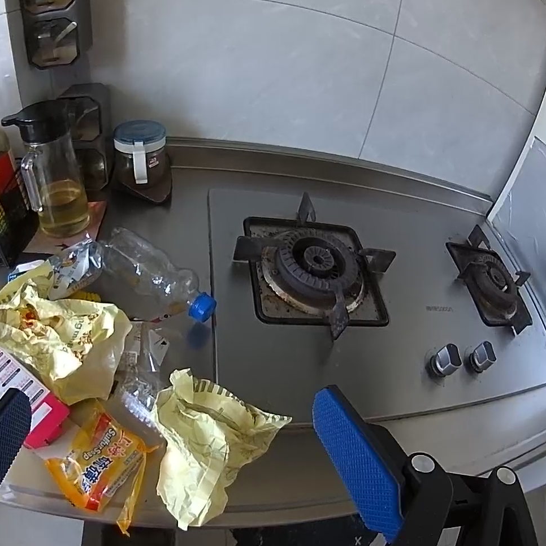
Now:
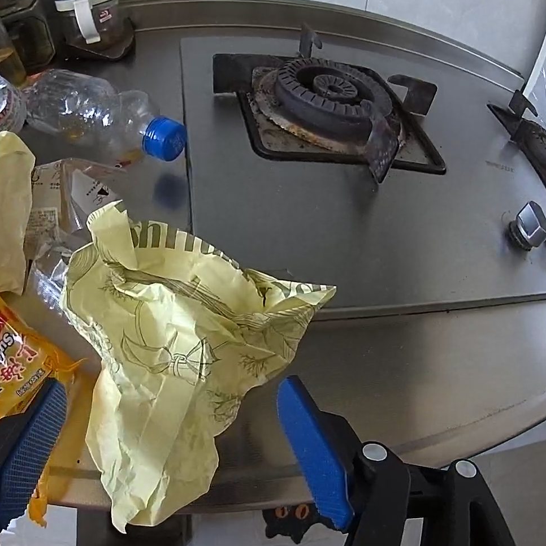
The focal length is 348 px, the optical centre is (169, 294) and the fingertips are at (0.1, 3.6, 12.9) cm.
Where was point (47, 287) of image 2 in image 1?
[133, 403]
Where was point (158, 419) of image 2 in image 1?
[207, 477]
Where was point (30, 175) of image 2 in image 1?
[125, 333]
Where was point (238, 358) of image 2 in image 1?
[239, 449]
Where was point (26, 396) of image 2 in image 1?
[129, 465]
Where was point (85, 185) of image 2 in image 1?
[155, 339]
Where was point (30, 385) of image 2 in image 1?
[131, 459]
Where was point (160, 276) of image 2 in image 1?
[203, 406]
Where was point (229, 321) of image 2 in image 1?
[236, 432]
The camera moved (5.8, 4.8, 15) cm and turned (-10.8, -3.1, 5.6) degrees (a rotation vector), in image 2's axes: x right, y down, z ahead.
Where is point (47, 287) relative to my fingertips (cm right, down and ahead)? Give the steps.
In image 1: (133, 403)
Lens distortion: small
Without the rotation = (133, 403) rotated by (10.8, 3.1, -5.6) degrees = (160, 336)
Shift in x = 160 − 47 = 113 px
Pixels from centre = 160 − 169 = -9 px
Depth = (focal length × move right − pixels from centre × move ahead) ÷ shift = (348 × 5.8 − (-9) × 15) ÷ 113 = (2018.4 − (-135)) ÷ 113 = 2153.4 ÷ 113 = 19.1 cm
Right of the camera ≈ -7.0 cm
Down from the camera ≈ -0.4 cm
Offset = (right, down, depth) − fingertips = (-7.0, -0.4, 19.1) − (0.1, 3.6, 12.9) = (-7.1, -4.0, 6.2) cm
Would the fingertips close on that exact spot? no
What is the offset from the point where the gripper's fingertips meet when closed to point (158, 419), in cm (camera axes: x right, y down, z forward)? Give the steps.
In image 1: (207, 477)
Lens distortion: too large to triangulate
Depth ≈ 11.3 cm
Right of the camera = (x − centre x) × depth ÷ focal length = (158 − 169) × 11.3 ÷ 348 = -0.4 cm
Down from the camera = (y − centre y) × depth ÷ focal length = (419 − 294) × 11.3 ÷ 348 = 4.1 cm
Offset = (right, down, depth) − fingertips = (-0.4, 4.1, 11.3) − (0.1, 3.6, 12.9) = (-0.5, 0.5, -1.6) cm
Would the fingertips close on that exact spot? yes
